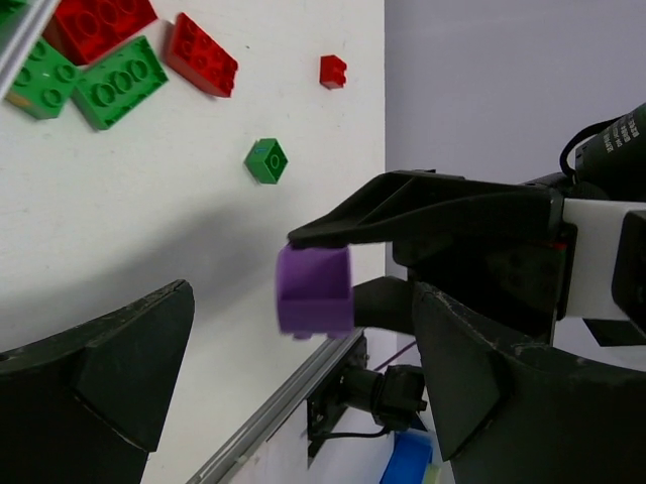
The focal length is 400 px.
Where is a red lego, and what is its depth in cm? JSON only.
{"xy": [194, 54], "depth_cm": 28.8}
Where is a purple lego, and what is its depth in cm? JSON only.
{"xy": [315, 303], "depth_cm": 17.3}
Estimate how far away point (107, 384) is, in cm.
8.9
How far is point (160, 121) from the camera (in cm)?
29.0
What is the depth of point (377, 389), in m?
0.587
